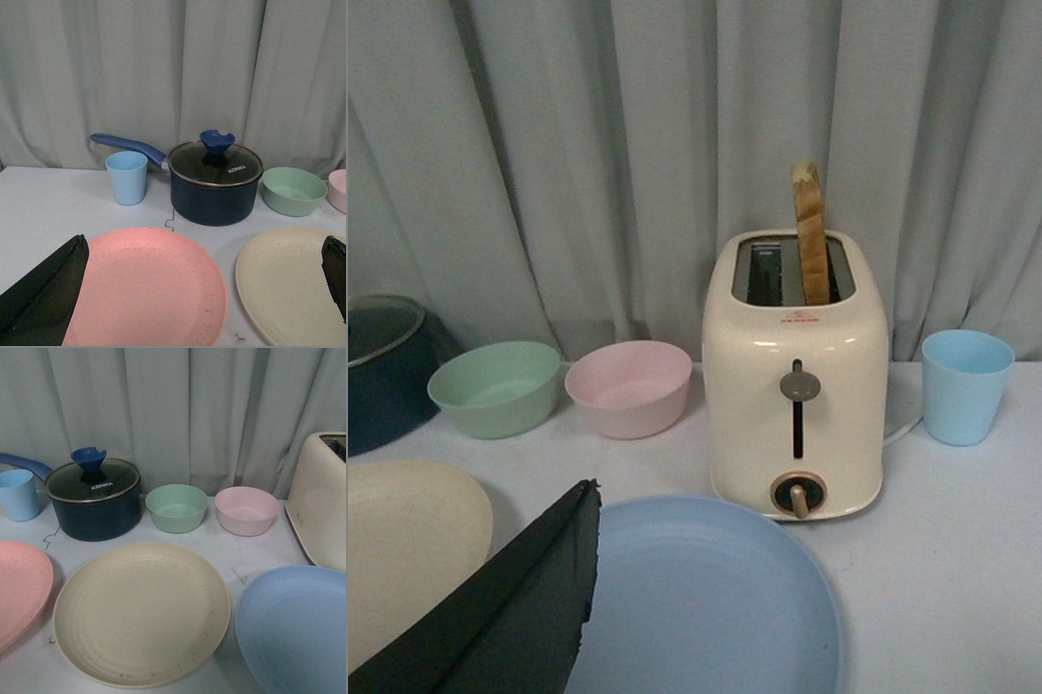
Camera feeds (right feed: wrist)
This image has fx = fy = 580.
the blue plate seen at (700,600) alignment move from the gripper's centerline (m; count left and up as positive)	[0.051, -0.258]
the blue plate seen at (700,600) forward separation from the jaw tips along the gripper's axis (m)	0.168
